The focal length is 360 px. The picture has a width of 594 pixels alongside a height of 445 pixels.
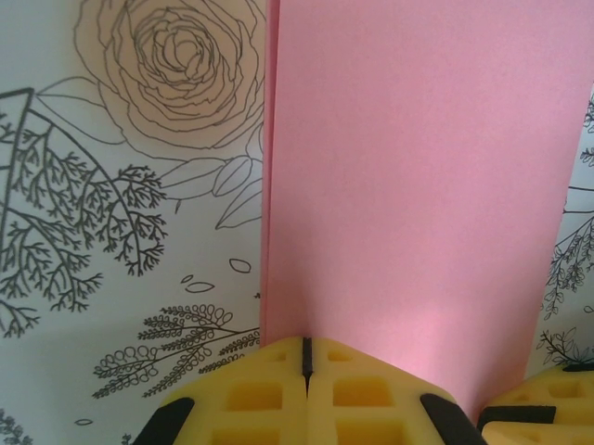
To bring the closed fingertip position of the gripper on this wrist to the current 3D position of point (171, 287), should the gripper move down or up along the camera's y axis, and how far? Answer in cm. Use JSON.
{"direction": "up", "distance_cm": 2.0}

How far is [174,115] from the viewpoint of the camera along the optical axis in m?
0.073

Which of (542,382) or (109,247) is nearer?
(109,247)

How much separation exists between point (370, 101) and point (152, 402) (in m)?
0.088

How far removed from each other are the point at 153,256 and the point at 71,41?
4.3 cm

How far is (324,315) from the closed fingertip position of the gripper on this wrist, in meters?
0.011

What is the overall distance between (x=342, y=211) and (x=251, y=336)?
0.125 feet

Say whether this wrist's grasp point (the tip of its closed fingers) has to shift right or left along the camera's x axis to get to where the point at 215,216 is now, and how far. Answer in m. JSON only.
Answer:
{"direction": "left", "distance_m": 0.021}

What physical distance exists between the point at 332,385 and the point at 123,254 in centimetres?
5.0

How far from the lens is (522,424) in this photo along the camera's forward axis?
111 millimetres

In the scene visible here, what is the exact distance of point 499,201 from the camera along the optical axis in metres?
0.106

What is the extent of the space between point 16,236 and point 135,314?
1.08 inches

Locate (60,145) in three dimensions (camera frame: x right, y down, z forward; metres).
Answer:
(-0.045, -0.015, 0.068)

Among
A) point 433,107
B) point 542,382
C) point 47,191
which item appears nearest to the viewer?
point 47,191

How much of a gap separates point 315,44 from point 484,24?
4.7cm

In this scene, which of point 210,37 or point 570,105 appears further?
point 570,105

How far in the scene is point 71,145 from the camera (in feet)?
0.225

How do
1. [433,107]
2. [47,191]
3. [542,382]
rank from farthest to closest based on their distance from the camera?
[542,382] → [433,107] → [47,191]

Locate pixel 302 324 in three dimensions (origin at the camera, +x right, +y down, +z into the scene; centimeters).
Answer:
(0.0, 2.6, 9.3)

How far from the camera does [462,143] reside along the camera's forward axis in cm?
9.7

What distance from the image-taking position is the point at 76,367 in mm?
77

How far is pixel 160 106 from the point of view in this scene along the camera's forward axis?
0.236ft

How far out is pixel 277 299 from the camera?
89mm

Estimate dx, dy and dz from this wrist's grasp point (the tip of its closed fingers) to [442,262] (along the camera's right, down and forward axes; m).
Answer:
(0.039, -0.023, 0.010)

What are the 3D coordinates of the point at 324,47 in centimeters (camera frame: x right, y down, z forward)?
(0.5, -3.9, 8.0)

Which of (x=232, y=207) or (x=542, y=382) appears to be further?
(x=542, y=382)

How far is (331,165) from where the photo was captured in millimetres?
86
